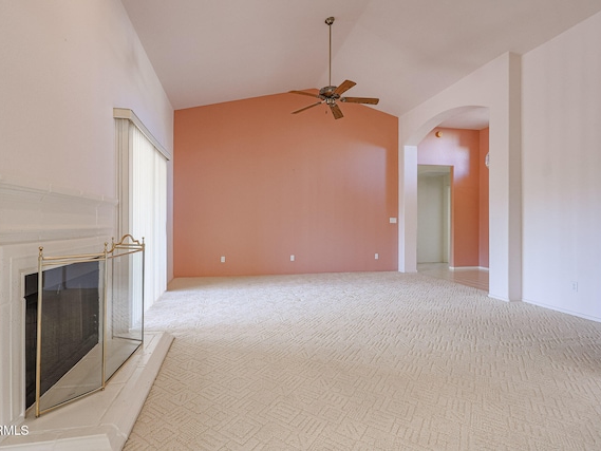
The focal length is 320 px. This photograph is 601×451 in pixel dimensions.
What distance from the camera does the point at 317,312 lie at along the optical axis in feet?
12.8

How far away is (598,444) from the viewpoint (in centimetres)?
157

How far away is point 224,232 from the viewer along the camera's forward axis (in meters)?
6.38

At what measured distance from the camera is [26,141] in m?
1.56

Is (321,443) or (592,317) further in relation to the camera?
(592,317)

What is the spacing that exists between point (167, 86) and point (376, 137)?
443 cm

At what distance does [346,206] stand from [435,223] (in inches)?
143

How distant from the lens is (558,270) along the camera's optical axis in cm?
412

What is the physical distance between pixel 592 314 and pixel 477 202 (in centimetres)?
454

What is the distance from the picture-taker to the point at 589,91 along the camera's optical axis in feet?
12.4

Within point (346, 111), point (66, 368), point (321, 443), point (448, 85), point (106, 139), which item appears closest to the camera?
point (321, 443)

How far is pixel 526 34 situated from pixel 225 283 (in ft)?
18.7

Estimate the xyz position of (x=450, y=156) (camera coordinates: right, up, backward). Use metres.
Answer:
(3.58, 1.65, -7.71)

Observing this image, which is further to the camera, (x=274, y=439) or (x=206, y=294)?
(x=206, y=294)

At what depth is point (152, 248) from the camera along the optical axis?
4.18 metres

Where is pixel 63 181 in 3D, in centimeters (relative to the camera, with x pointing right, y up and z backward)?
(-148, 28, -193)

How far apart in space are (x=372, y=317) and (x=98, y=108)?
3.37m

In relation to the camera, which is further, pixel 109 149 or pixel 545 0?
pixel 545 0

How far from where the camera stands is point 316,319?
3584 millimetres

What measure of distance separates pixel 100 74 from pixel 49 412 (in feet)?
7.79

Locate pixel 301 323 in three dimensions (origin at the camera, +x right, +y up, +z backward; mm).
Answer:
(6, -1063, -3424)

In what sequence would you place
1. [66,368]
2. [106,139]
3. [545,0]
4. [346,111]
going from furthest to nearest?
1. [346,111]
2. [545,0]
3. [106,139]
4. [66,368]

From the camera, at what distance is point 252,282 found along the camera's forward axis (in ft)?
19.0
